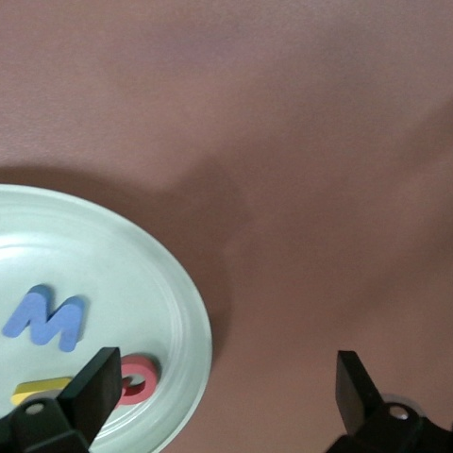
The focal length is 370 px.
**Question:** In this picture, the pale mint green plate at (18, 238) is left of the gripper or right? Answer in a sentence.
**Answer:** With respect to the fingers, the pale mint green plate at (18, 238) is located on the left.

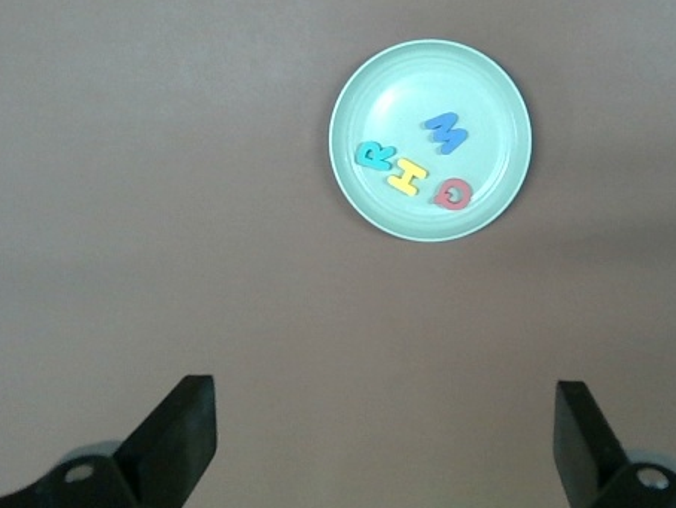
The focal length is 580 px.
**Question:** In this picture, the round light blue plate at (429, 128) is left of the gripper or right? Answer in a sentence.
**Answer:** With respect to the fingers, the round light blue plate at (429, 128) is located on the right.

